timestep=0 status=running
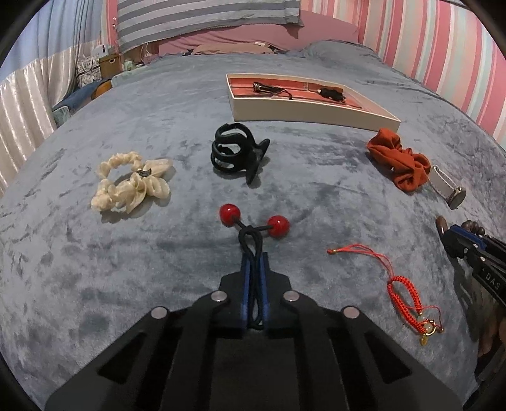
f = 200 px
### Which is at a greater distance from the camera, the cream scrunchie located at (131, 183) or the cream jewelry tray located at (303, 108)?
the cream jewelry tray

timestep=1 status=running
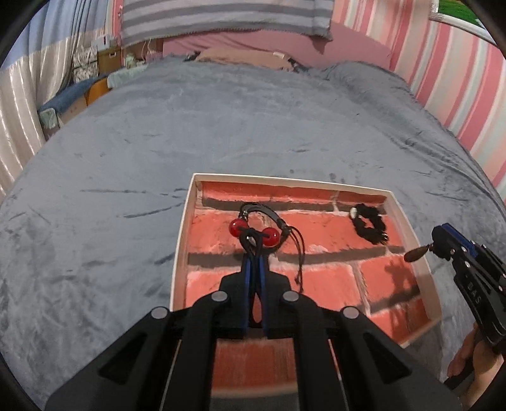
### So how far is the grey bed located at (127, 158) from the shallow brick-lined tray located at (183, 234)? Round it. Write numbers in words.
twenty-two centimetres

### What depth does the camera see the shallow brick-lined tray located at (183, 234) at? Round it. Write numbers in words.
nineteen centimetres

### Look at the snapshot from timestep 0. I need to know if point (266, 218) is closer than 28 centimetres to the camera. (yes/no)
yes

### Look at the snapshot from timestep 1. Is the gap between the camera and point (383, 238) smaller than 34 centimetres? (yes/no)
yes

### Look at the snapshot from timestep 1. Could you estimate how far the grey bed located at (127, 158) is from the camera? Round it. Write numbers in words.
thirty centimetres

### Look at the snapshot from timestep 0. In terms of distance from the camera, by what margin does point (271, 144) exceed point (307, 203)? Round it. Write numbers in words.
six centimetres

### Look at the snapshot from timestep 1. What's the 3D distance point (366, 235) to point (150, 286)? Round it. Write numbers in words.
twenty-nine centimetres

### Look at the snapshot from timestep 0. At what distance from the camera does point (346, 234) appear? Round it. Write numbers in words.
fourteen centimetres

